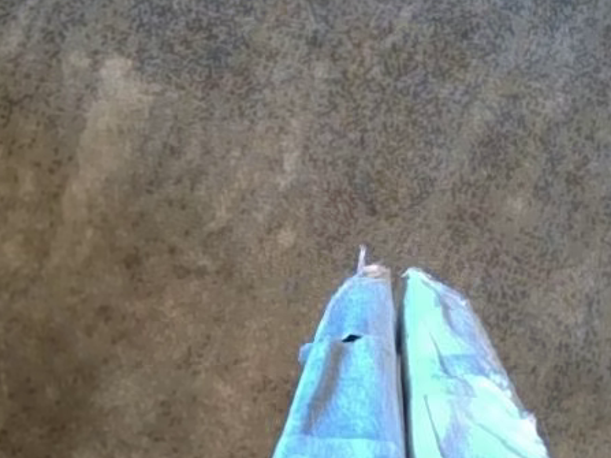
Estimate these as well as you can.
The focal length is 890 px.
Need depth of point 525,223 from the camera. 57.9 cm
From where this photo was taken, how far away is point 200,218? 57.7 cm
Give me the depth of point 190,237. 57.6 cm
